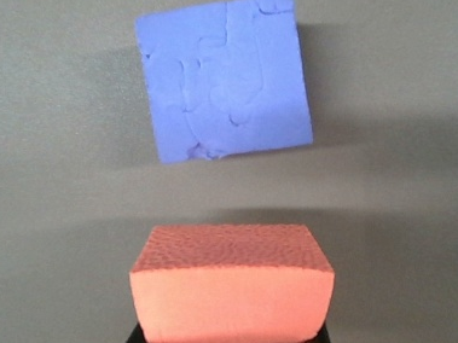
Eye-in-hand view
[request] width of the blue-purple cube at pixel column 222, row 60?
[reply] 59 mm
[request] I'm trying to tell which is farther from the camera, the blue-purple cube at pixel column 222, row 60 or the orange block at pixel column 230, row 298.
[reply] The blue-purple cube
